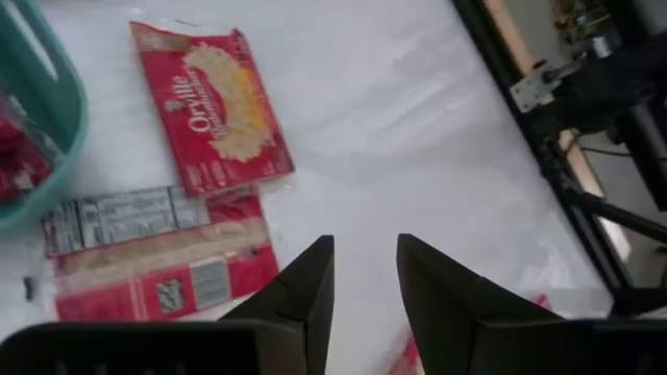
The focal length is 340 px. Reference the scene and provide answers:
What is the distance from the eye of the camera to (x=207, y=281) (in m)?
0.27

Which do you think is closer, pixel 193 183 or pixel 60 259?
pixel 60 259

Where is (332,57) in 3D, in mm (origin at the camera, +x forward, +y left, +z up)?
(406, 4, 161)

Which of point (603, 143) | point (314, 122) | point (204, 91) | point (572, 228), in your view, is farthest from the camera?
point (603, 143)

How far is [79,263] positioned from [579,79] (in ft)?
2.18

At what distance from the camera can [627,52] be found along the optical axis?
464 mm

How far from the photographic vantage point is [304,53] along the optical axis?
1.267ft

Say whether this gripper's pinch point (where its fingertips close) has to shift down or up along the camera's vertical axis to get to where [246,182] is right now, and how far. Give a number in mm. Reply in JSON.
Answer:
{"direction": "up", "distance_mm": 26}

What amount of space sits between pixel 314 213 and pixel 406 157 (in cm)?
15.6

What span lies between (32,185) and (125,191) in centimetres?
5.6

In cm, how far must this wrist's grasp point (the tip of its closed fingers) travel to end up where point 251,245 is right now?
20.4

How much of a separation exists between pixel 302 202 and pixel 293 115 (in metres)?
0.10

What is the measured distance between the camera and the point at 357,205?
376 millimetres

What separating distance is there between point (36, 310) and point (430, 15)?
0.59 m

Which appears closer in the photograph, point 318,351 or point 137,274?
point 318,351

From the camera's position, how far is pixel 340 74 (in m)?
0.41

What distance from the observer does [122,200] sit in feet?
0.84

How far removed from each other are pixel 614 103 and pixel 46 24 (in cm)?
63.1

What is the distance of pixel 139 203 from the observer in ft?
0.85

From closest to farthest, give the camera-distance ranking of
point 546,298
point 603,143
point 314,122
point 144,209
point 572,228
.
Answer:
1. point 144,209
2. point 314,122
3. point 546,298
4. point 572,228
5. point 603,143

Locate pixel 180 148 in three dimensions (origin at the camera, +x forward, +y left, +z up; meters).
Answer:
(0.276, 0.127, 0.035)

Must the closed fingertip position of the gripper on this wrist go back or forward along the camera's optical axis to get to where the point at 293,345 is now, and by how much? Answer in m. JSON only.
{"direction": "back", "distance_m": 0.061}

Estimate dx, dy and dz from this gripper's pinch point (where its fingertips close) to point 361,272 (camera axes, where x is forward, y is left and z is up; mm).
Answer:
(249, -16, -67)

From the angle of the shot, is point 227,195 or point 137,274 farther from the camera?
point 227,195

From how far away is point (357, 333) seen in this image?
0.34 meters

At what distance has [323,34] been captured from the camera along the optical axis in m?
0.41

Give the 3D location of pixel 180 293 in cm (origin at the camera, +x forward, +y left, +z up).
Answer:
(25.7, 11.9, -7.8)
